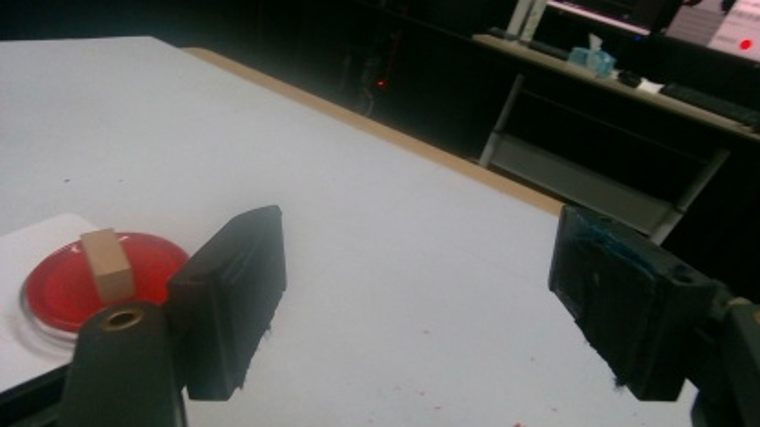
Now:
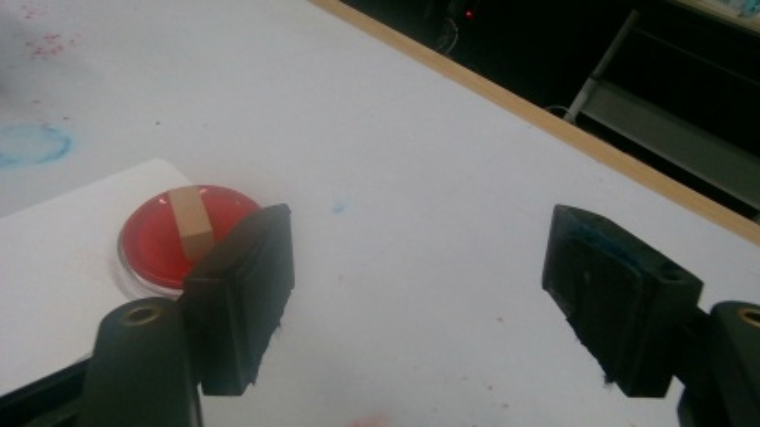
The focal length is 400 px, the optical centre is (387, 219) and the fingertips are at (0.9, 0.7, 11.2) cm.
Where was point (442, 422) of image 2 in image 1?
out of view
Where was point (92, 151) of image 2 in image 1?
out of view
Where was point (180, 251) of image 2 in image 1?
[94, 294]
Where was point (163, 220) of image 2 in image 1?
[75, 267]
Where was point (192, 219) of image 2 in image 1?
[109, 258]
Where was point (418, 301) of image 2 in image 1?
[348, 323]
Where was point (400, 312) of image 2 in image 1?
[331, 334]
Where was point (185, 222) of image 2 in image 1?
[101, 262]
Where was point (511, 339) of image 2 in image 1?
[440, 349]
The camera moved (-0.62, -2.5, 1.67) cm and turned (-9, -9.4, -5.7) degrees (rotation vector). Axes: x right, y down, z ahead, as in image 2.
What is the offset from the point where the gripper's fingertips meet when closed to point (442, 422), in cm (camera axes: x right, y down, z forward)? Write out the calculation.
Match in image 1: out of view, so can't triangulate
Estimated depth: about 19.4 cm
Right of the camera = (x - centre x) * depth / focal length = (442 - 387) * 19.4 / 400 = 2.7 cm
Down from the camera = (y - centre y) * depth / focal length = (422 - 219) * 19.4 / 400 = 9.8 cm
From the fingertips = (right, down, depth) - fingertips = (2.7, 9.8, 19.4) - (0.9, 0.7, 11.2) = (1.8, 9.1, 8.2) cm
Is that point where the fingertips would close? no
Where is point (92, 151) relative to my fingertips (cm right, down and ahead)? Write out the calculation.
Match in image 1: out of view, so can't triangulate
Estimated depth: about 26.7 cm
Right of the camera: about -19.9 cm
Down from the camera: about -4.6 cm
From the fingertips = (right, down, depth) - fingertips = (-19.9, -4.6, 26.7) - (0.9, 0.7, 11.2) = (-20.8, -5.3, 15.5) cm
Is that point where the fingertips would close? no
